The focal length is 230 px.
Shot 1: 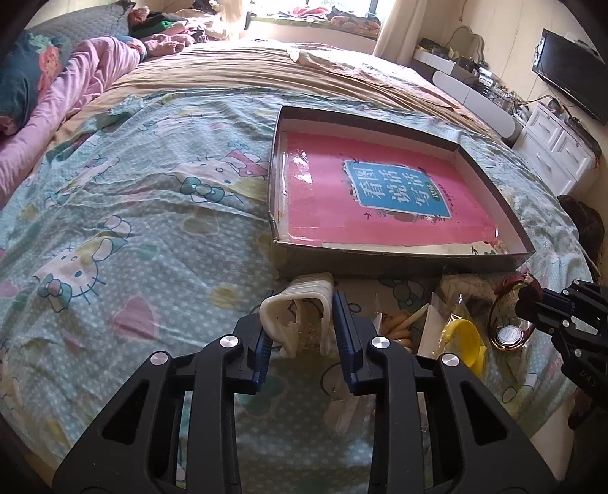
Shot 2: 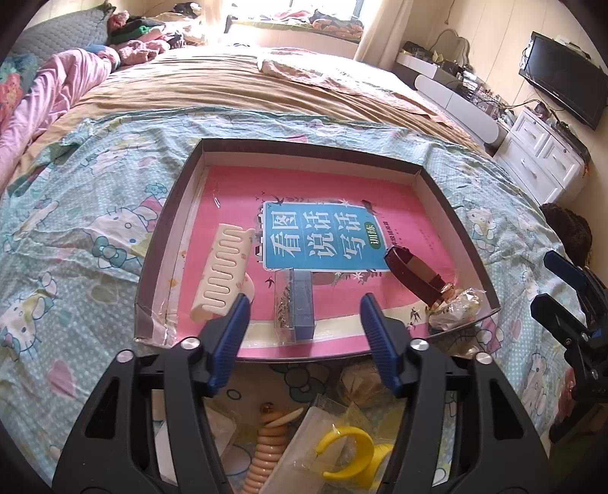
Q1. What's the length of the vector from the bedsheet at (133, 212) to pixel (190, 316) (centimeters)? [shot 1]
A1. My estimate is 12.0cm.

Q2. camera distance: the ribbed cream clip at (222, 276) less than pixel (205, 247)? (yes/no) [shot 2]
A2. yes

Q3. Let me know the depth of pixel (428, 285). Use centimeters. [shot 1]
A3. It's 17.9cm away.

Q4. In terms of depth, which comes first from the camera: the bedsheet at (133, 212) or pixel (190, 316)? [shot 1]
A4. Pixel (190, 316), I think.

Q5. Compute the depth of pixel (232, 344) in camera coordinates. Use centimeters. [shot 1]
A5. 7.5cm, roughly.

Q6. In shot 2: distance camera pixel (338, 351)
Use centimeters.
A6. Its depth is about 15.7cm.

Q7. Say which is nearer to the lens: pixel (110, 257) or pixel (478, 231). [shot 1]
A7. I'd say pixel (110, 257).

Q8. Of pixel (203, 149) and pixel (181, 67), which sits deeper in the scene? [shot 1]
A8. Pixel (181, 67), I'd say.

